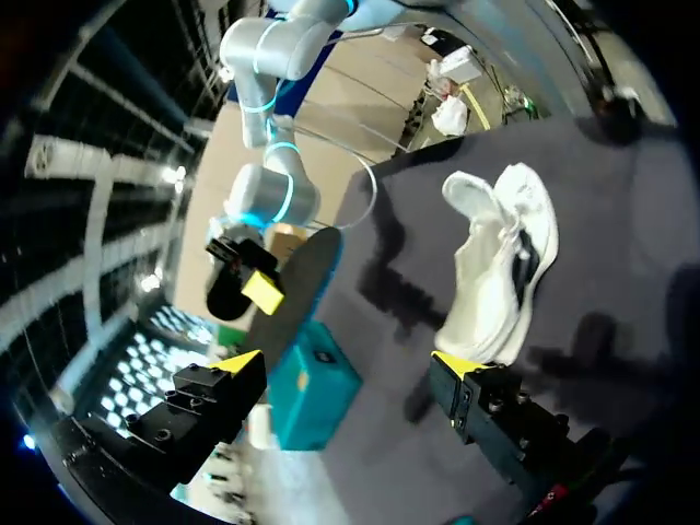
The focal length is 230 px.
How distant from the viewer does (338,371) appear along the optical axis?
537mm

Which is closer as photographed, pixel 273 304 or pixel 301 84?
pixel 273 304

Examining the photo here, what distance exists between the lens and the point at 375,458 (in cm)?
37.0

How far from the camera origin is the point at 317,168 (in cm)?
208.5

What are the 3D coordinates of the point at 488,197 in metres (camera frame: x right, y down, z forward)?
(0.154, -0.078, 0.212)

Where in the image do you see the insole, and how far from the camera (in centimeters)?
(296,289), 18.3 centimeters

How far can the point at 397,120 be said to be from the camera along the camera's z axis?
215.0cm

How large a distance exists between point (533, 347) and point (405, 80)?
288.5 centimetres

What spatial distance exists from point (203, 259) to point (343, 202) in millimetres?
1891

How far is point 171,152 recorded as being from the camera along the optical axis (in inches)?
169.46

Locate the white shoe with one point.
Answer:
[498,264]

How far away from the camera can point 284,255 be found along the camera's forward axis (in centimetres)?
161.4

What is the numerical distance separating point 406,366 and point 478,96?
7.097 ft

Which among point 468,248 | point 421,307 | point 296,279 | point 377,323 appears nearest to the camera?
point 296,279

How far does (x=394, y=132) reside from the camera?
2.204 metres

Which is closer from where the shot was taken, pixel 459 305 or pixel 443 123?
pixel 459 305

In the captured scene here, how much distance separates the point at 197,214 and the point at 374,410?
232.5 centimetres

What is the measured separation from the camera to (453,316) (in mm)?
259

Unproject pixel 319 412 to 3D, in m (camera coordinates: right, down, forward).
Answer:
(-0.070, 0.361, 0.493)
